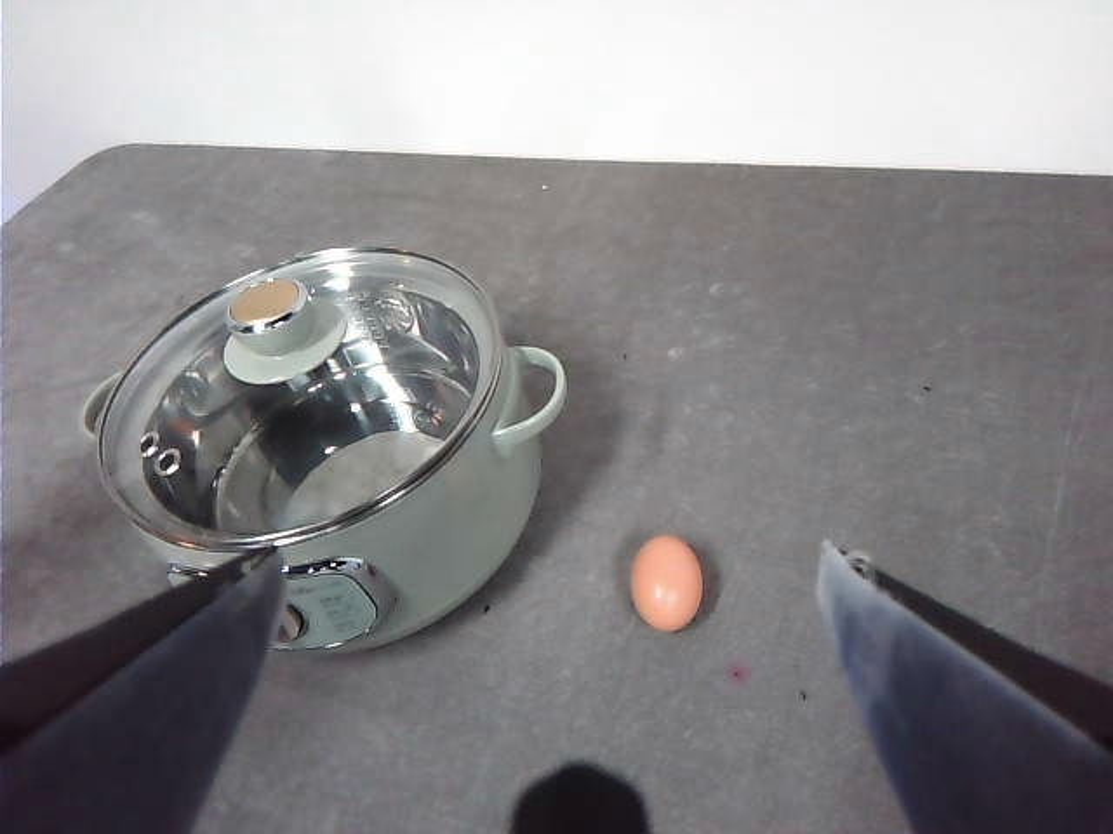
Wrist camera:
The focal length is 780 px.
### To tow the egg @ x=666, y=574 over to the lid, which way should the robot drag it, right or left?
[A] right
[B] left
[B] left

### Which direction, as seen by the camera, would carry the lid toward the egg @ x=666, y=574 rather than away from it: left or right?
[A] right
[B] left
[A] right

### Suppose the planner flips the frame vertically. Which side, right or left, holds the pot @ x=331, y=416?
[A] left
[B] right
[A] left

